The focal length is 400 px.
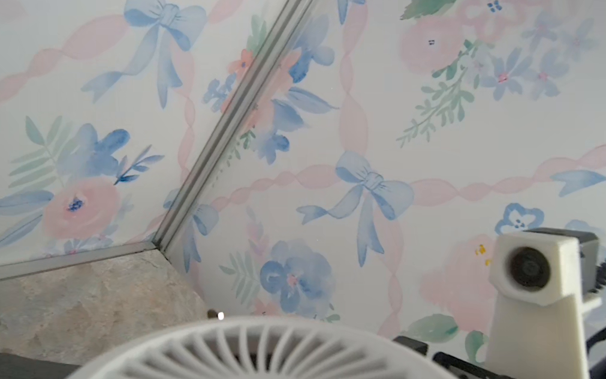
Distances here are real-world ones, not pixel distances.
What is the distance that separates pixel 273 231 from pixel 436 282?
0.989 ft

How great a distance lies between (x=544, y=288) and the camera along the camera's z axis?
0.603 feet

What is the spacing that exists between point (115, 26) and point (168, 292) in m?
0.426

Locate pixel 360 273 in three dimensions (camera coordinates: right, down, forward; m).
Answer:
(0.098, 0.141, 0.715)

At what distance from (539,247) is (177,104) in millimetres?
591

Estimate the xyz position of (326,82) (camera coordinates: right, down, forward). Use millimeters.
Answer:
(37, -172, 732)

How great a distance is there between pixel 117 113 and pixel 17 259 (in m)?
0.259

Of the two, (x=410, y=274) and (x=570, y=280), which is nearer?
(x=570, y=280)

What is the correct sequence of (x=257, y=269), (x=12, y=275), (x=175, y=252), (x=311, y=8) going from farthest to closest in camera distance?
(x=175, y=252) → (x=257, y=269) → (x=311, y=8) → (x=12, y=275)

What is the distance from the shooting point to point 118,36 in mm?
500

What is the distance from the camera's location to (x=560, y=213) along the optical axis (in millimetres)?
604

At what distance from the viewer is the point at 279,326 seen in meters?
0.092

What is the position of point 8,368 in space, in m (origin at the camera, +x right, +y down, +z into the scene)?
(-0.336, 0.191, 0.410)

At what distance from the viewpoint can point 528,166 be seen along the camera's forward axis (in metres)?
0.619

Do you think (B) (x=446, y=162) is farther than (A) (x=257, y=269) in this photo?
No

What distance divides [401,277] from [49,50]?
587 mm

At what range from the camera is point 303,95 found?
748mm

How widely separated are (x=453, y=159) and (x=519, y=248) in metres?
0.482

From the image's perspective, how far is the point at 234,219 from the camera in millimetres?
811

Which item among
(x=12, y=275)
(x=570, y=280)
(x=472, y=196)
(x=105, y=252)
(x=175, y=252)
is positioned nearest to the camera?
(x=570, y=280)

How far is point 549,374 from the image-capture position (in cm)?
18.2

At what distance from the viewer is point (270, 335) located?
0.297 feet
